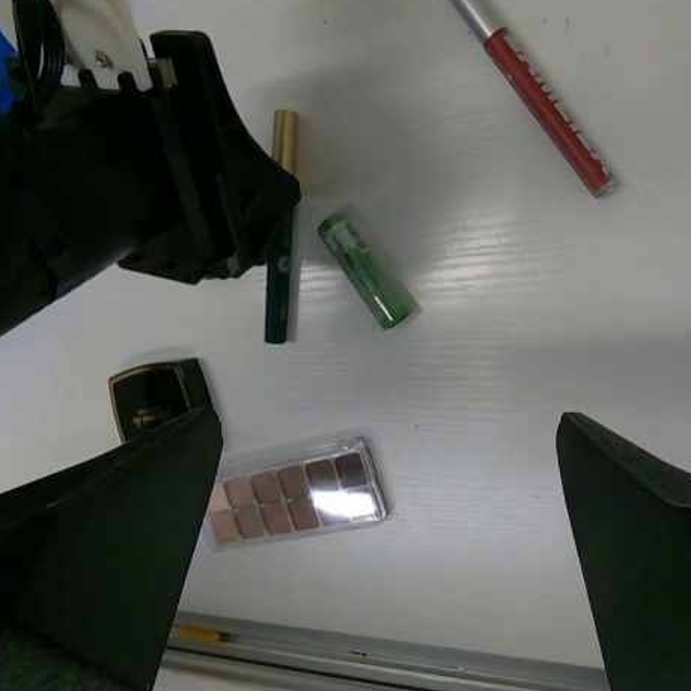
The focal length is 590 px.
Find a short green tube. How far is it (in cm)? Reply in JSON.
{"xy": [368, 271], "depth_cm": 32.1}
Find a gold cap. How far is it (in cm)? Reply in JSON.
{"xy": [285, 139], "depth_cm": 32.7}
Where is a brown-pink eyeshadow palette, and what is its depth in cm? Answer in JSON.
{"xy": [298, 496], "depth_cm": 36.2}
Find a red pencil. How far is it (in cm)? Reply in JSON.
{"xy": [547, 113], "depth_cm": 27.6}
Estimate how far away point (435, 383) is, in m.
0.33
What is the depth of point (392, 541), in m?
0.35
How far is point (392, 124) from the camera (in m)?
0.31
